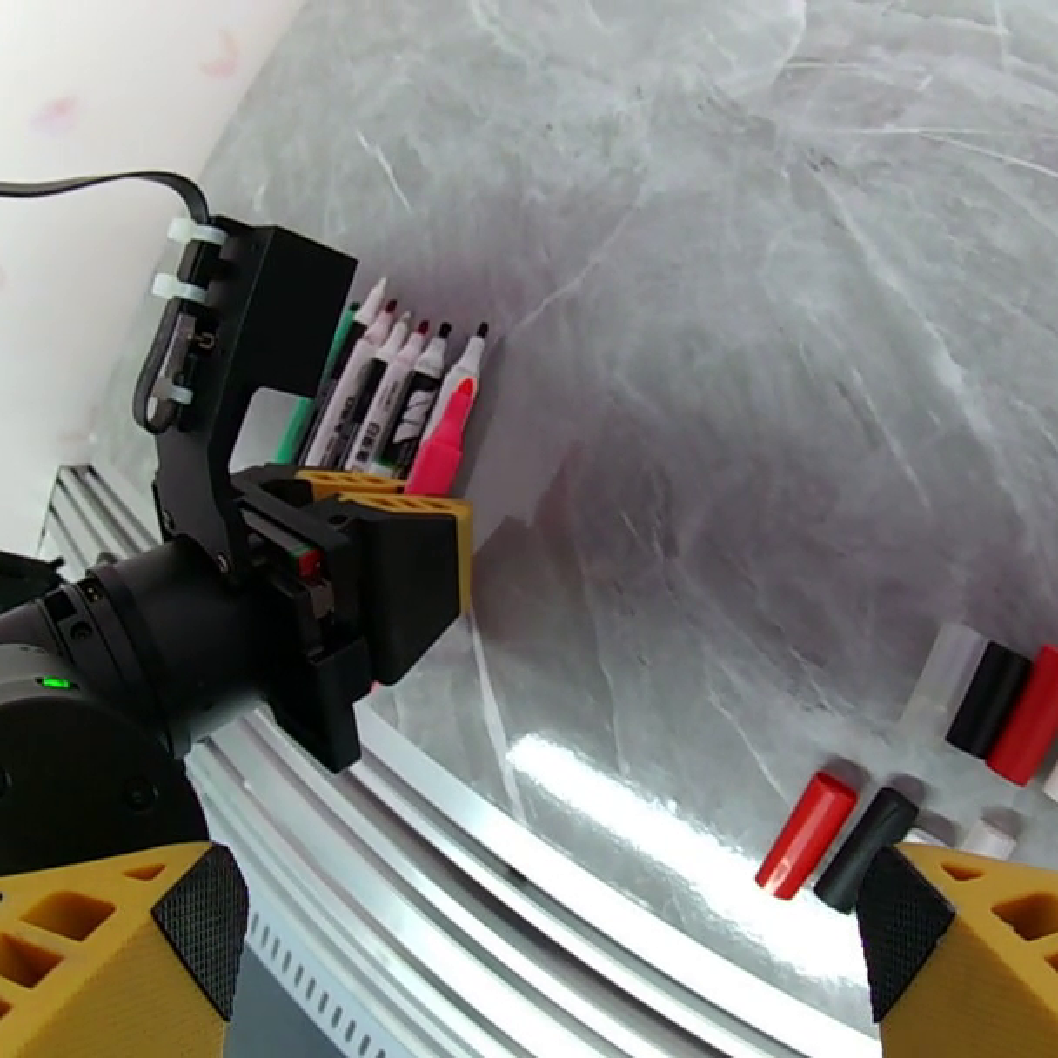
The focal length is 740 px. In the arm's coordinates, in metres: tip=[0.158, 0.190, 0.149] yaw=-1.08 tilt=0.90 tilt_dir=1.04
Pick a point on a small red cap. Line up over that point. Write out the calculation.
Small red cap: pixel (825, 806)
Where the gripper would land: (802, 792)
Gap right in the picture ≈ 0.008 m
Gap up in the picture ≈ -0.004 m
Picture right, in the arm's axes = (cos(yaw), sin(yaw)) = (cos(-1.08), sin(-1.08)) = (0.471, -0.882)
Picture up, in the arm's axes = (-sin(yaw), cos(yaw)) = (0.882, 0.471)
Move = gap right × picture right + gap up × picture up = 0.008 × (0.471, -0.882) + (-0.004) × (0.882, 0.471) = (0.000, -0.009) m
New position = tip + move = (0.158, 0.190) + (0.000, -0.009) = (0.158, 0.181) m
Distance to move = √(0.000² + (-0.009)²) = 0.009 m
Lined up already (within 0.02 m)? 0.009 < 0.02, so yes
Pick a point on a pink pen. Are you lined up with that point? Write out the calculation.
Pink pen: pixel (439, 456)
Where the gripper would land: (802, 792)
Gap right in the picture ≈ -0.139 m
Gap up in the picture ≈ 0.130 m
Picture right, in the arm's axes = (cos(yaw), sin(yaw)) = (cos(-1.08), sin(-1.08)) = (0.471, -0.882)
Picture up, in the arm's axes = (-sin(yaw), cos(yaw)) = (0.882, 0.471)
Move = gap right × picture right + gap up × picture up = -0.139 × (0.471, -0.882) + 0.130 × (0.882, 0.471) = (0.049, 0.184) m
New position = tip + move = (0.158, 0.190) + (0.049, 0.184) = (0.207, 0.374) m
Distance to move = √(0.049² + 0.184²) = 0.190 m
Lined up (within 0.02 m)? 0.190 ≥ 0.02, so no
